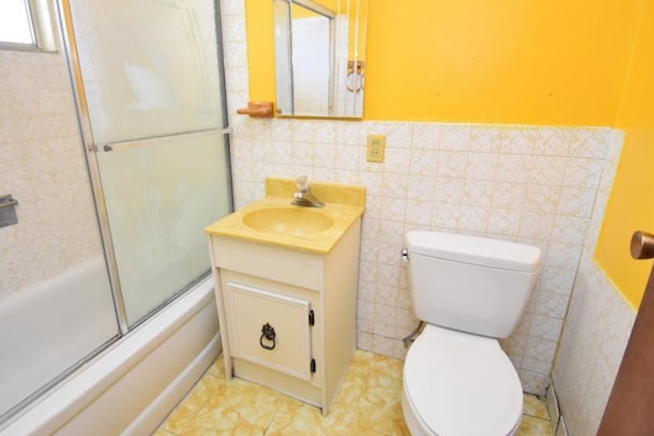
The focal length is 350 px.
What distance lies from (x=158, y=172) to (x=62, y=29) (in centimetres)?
60

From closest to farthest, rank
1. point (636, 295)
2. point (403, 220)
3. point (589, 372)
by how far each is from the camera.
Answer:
point (636, 295) < point (589, 372) < point (403, 220)

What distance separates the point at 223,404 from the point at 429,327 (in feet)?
3.07

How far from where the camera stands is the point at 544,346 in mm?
1557

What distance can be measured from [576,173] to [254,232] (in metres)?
1.18

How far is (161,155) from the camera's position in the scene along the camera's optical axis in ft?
4.77

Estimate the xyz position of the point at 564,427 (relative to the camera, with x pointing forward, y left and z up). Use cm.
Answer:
(137, -87, -77)

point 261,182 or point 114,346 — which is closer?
point 114,346

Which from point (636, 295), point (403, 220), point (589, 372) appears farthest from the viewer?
point (403, 220)

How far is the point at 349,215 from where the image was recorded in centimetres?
150

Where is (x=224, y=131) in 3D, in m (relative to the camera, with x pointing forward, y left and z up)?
(1.68, 0.51, 0.43)

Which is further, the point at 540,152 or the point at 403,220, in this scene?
the point at 403,220

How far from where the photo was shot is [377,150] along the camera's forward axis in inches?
58.9

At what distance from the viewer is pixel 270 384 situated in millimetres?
1615

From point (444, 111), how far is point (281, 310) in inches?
39.5

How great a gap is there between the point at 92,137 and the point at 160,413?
3.61ft

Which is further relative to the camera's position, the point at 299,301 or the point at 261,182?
the point at 261,182

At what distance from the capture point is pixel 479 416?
3.38 ft

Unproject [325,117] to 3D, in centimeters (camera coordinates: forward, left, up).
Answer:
(152, 1, 44)

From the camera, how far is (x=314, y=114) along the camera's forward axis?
154 centimetres

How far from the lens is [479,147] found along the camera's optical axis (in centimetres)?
137

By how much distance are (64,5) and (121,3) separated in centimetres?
23

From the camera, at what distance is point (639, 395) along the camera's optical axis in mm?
661
